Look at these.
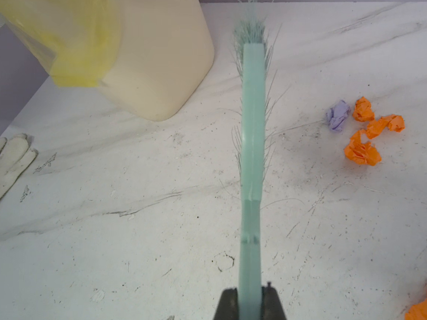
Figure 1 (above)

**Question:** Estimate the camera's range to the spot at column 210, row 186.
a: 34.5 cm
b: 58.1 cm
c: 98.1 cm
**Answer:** a: 34.5 cm

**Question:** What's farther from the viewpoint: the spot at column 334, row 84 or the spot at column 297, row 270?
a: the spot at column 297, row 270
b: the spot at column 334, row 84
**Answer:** b: the spot at column 334, row 84

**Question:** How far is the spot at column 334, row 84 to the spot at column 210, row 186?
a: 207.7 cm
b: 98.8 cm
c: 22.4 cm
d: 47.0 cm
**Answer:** c: 22.4 cm

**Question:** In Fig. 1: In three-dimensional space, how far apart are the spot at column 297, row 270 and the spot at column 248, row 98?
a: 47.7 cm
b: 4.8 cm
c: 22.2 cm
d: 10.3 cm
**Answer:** c: 22.2 cm

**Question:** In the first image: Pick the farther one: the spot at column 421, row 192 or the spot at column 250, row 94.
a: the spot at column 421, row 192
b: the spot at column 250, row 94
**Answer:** a: the spot at column 421, row 192

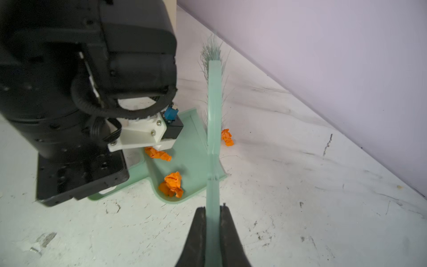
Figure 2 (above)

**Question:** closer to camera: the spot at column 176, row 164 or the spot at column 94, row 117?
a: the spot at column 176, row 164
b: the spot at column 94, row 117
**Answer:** b: the spot at column 94, row 117

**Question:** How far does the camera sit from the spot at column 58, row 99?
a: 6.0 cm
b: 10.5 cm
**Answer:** b: 10.5 cm

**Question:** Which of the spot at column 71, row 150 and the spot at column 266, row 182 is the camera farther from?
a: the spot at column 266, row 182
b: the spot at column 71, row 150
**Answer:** a: the spot at column 266, row 182

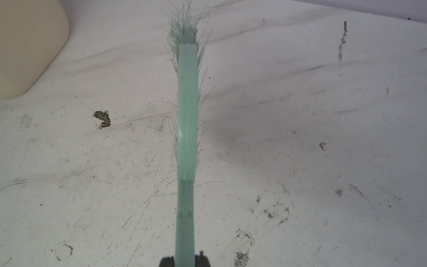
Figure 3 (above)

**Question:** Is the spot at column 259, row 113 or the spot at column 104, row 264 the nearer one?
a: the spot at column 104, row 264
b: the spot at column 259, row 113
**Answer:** a: the spot at column 104, row 264

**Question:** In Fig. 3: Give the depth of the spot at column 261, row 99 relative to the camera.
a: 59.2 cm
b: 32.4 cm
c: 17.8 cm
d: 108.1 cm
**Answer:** b: 32.4 cm

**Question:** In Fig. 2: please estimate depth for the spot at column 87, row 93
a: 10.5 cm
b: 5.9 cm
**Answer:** a: 10.5 cm

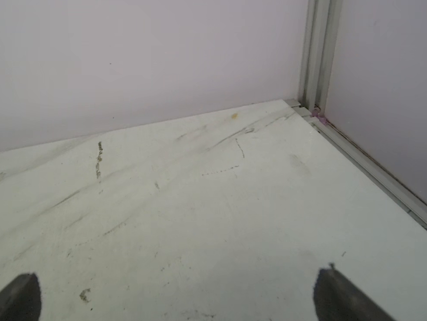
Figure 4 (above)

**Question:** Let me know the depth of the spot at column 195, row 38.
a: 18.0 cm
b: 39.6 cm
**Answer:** b: 39.6 cm

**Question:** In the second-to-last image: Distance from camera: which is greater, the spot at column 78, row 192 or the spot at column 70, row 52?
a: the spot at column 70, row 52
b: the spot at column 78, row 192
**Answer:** a: the spot at column 70, row 52

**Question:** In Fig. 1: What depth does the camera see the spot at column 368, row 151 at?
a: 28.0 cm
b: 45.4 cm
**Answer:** a: 28.0 cm

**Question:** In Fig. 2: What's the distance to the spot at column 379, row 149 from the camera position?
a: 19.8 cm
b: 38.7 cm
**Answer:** b: 38.7 cm

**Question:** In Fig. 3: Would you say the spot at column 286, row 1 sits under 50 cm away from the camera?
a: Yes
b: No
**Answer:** a: Yes

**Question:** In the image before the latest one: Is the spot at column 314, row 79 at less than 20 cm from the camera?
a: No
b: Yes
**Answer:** a: No

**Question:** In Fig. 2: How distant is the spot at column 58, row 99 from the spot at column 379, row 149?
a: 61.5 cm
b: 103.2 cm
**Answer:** a: 61.5 cm

